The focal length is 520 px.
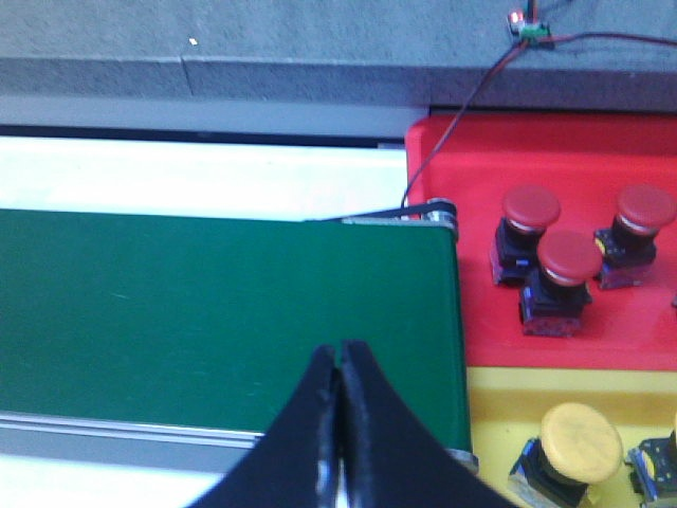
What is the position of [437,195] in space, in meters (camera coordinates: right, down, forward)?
(0.092, -0.042, 0.468)

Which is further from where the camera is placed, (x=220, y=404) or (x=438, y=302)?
(x=438, y=302)

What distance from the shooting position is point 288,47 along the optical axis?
462mm

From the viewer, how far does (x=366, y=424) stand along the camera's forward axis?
0.079 m

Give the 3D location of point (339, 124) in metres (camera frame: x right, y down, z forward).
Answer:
(0.004, -0.115, 0.511)

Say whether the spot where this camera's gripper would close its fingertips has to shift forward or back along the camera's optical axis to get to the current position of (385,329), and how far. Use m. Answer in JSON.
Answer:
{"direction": "forward", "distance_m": 0.186}

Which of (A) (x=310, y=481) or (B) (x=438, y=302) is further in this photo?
(B) (x=438, y=302)

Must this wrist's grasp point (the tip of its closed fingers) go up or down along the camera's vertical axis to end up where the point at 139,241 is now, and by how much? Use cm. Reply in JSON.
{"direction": "up", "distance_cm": 3.2}

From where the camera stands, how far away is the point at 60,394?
0.935 ft

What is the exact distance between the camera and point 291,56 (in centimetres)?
45.1

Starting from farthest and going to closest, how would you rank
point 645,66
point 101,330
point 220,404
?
1. point 645,66
2. point 101,330
3. point 220,404

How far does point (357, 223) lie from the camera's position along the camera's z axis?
355 millimetres

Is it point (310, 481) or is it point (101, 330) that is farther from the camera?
point (101, 330)

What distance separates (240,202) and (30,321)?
205mm

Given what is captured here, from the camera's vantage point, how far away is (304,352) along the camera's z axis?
0.296 metres

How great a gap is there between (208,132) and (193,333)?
289mm

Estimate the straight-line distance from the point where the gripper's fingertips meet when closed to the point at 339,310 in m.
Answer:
0.196

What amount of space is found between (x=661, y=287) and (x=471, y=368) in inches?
6.99

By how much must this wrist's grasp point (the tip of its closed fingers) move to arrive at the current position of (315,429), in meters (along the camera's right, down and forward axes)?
(-0.006, -0.004, -0.038)

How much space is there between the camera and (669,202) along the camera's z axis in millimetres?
346

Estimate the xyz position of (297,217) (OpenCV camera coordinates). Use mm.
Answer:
(-33, -22, 461)

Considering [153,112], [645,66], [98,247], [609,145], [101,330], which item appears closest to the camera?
[101,330]

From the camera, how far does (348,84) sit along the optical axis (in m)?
0.458

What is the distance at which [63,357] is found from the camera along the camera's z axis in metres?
0.299

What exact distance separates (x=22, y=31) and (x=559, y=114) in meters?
0.506

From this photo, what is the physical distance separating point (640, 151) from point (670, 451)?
1.004 ft

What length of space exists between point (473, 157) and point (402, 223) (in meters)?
0.179
